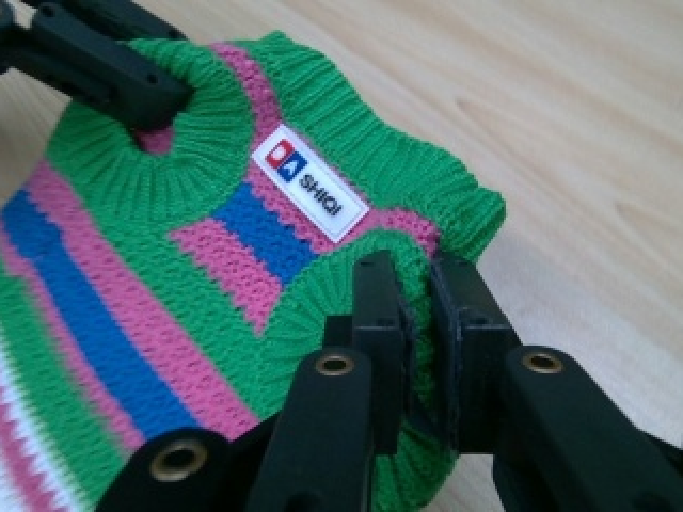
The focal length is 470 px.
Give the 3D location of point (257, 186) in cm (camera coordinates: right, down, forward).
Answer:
(-2.3, -1.9, 12.7)

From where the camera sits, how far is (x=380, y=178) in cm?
11.5

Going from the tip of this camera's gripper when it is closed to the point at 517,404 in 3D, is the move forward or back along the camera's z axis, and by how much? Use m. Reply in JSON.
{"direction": "back", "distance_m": 0.048}

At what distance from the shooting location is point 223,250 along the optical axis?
0.413ft

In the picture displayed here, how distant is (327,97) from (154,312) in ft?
0.24

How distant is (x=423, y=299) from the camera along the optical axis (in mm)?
93

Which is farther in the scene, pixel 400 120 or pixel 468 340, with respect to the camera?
pixel 400 120

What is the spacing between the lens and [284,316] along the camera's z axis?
112mm

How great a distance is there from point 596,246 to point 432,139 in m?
0.07

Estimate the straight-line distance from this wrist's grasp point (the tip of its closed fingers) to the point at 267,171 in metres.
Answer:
0.05

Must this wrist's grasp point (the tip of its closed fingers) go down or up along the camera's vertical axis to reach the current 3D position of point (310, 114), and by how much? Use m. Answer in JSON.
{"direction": "up", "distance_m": 0.045}

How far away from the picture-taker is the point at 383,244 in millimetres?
104

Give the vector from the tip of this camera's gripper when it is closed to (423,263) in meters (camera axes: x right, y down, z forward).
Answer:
(0.001, -0.005, -0.015)

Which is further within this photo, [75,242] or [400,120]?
[400,120]

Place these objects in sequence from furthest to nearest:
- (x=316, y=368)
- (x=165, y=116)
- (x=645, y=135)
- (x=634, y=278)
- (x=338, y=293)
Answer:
(x=645, y=135), (x=634, y=278), (x=165, y=116), (x=338, y=293), (x=316, y=368)

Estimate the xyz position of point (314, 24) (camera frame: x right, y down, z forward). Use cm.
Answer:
(-1.3, -11.3, 22.7)

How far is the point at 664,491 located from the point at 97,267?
0.466 feet

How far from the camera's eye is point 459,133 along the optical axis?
0.18 meters

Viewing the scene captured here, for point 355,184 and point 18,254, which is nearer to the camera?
point 355,184

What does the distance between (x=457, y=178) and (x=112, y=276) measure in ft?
0.33

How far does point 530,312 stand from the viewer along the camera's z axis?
0.15 m

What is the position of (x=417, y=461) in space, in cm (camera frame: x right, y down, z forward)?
(1.5, 3.9, 8.7)

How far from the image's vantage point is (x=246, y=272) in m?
0.12

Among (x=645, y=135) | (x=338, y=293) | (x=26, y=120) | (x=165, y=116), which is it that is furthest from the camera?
(x=26, y=120)

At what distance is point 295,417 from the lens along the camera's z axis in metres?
0.06

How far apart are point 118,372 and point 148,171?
0.186 ft

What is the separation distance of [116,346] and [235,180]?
0.05 m
